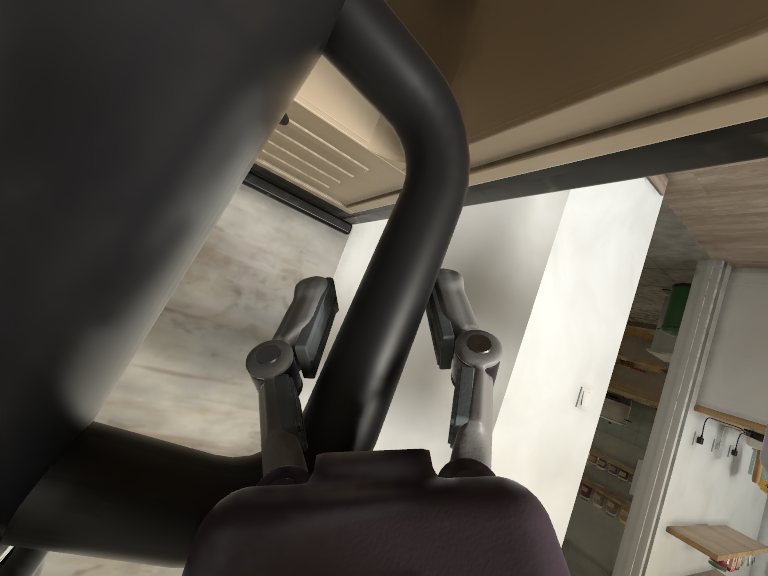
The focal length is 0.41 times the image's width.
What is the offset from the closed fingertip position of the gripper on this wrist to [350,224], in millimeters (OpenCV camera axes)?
(-53, -111, 437)

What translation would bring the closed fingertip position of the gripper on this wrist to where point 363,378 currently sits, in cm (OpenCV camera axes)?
(-0.3, 1.9, -2.6)

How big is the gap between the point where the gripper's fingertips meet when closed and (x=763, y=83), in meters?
0.161

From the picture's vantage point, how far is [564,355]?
126.8cm

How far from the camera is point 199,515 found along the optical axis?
0.248ft

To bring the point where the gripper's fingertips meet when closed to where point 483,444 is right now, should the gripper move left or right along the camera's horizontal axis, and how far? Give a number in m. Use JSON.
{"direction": "right", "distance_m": 0.025}

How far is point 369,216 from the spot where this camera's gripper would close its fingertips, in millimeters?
381

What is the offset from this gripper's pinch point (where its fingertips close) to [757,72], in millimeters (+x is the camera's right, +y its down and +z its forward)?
(136, -83, 1)

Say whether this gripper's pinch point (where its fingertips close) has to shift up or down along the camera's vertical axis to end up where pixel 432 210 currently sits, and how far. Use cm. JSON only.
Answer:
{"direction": "up", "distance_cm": 3.0}

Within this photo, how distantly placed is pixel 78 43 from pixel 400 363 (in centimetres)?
8.9

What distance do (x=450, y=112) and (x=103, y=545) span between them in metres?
0.139

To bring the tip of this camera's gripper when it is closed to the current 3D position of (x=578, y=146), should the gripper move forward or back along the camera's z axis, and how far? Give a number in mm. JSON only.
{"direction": "forward", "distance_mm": 61}

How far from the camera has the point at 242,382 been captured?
51.0 centimetres

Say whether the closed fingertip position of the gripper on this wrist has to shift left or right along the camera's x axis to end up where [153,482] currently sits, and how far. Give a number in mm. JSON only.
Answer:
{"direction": "left", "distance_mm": 48}

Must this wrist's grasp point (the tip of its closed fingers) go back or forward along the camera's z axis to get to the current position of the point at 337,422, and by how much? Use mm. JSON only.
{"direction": "back", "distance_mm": 29}

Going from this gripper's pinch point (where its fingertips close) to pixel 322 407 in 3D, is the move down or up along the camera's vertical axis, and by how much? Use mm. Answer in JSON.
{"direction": "down", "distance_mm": 27}

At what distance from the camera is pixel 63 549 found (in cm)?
6.8

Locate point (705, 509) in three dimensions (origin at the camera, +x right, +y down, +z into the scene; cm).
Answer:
(212.7, 146.6, 223.5)

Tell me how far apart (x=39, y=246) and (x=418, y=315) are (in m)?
0.082

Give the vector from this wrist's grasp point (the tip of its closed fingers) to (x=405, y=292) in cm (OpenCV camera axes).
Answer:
(0.9, -0.5, -2.0)
